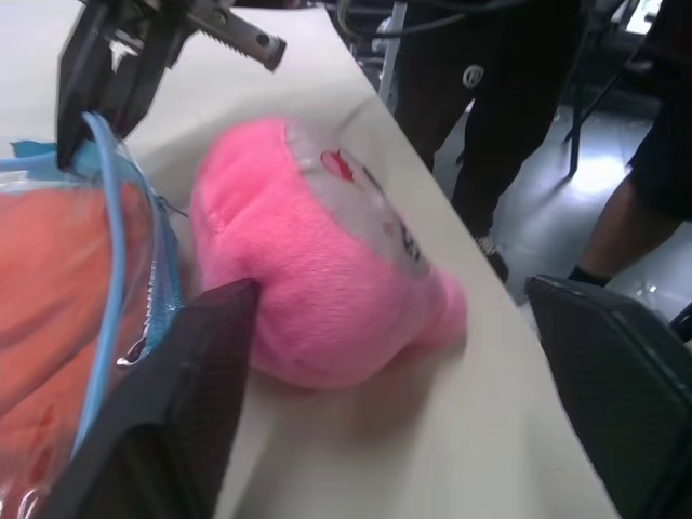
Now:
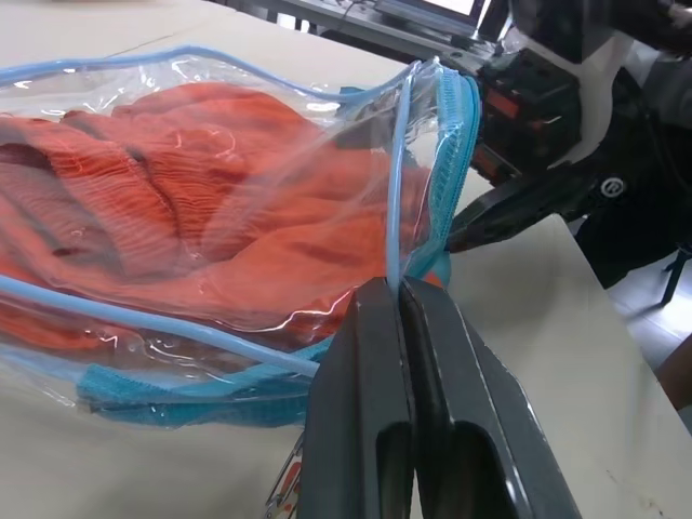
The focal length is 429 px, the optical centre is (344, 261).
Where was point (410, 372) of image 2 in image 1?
on the gripper
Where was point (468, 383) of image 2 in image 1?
on the gripper
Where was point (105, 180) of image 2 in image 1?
out of view
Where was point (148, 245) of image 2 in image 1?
out of view
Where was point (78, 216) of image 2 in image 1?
out of view
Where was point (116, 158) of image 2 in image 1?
out of view
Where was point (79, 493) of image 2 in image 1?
out of view
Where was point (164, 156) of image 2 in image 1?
out of view
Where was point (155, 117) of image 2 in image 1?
out of view
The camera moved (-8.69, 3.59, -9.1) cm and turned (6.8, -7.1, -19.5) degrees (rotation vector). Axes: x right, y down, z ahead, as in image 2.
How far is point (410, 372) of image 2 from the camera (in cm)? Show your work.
Match in image 1: it moves with the camera, so can't triangulate
Depth ~ 6.8 cm
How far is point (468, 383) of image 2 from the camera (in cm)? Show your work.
Match in image 1: it moves with the camera, so can't triangulate
Depth ~ 6.2 cm
